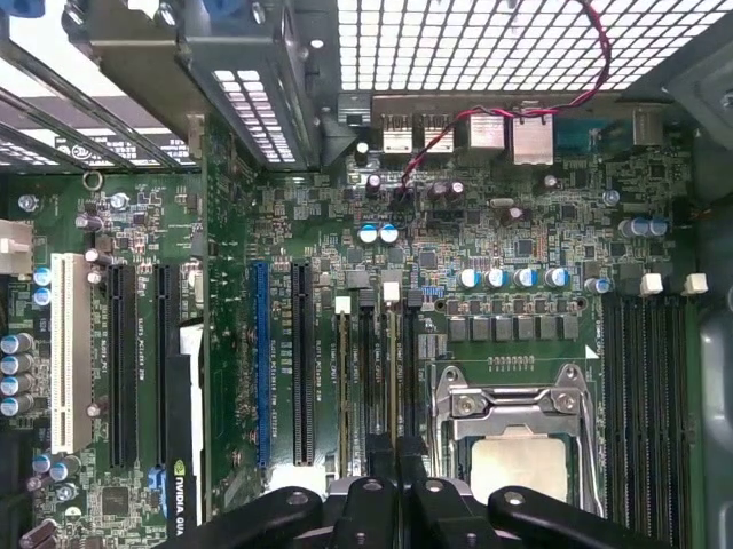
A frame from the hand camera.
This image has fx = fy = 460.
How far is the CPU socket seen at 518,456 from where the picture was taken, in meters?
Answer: 0.202
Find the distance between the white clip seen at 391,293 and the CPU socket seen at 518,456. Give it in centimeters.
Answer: 9.4
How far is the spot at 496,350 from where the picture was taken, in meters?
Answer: 0.210
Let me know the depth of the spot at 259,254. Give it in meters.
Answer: 0.208
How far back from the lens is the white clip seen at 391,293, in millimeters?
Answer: 191
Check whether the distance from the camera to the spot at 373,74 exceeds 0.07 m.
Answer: yes
